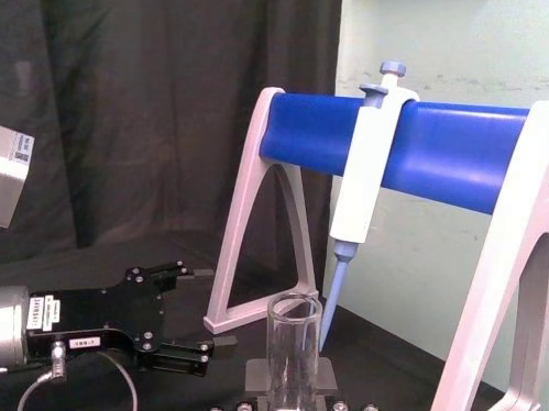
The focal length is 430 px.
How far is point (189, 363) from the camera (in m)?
0.327
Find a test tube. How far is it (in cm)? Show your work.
Location: (294, 312)
Endpoints: (270, 376), (316, 376)
Size in pixels = 316 - 270 = 46 px
True size ≈ 1.5 cm
Distance = focal length · true size / size in pixels = 430 · 1.5 / 46 = 14.0 cm
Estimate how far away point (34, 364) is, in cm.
33.2
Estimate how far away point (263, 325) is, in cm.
53.8
